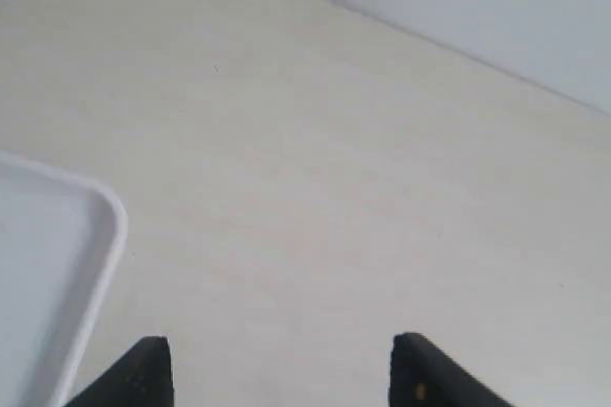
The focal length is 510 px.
Is the tray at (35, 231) to your left, gripper-wise? Answer: Yep
what's the forward distance to the tray from the fingertips along the tool axis Answer: 16.6 centimeters
